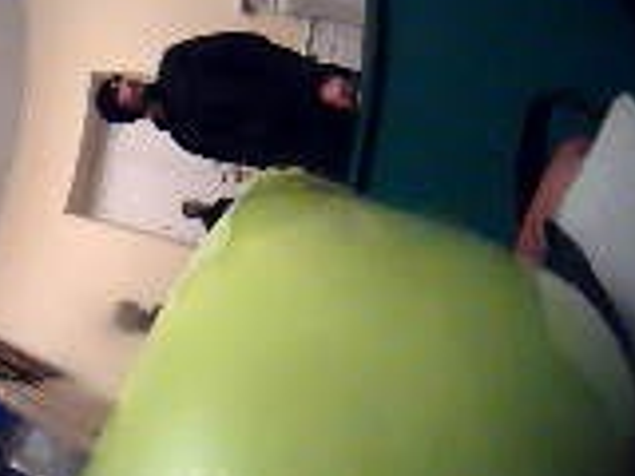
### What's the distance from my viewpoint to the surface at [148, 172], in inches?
107.6 inches.

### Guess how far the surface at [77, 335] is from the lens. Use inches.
88.0 inches.

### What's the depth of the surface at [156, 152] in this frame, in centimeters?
276.0 centimeters.

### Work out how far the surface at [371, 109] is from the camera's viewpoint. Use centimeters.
76.4 centimeters.

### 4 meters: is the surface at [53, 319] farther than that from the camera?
No.

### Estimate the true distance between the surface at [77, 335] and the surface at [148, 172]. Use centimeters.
185.0 centimeters.

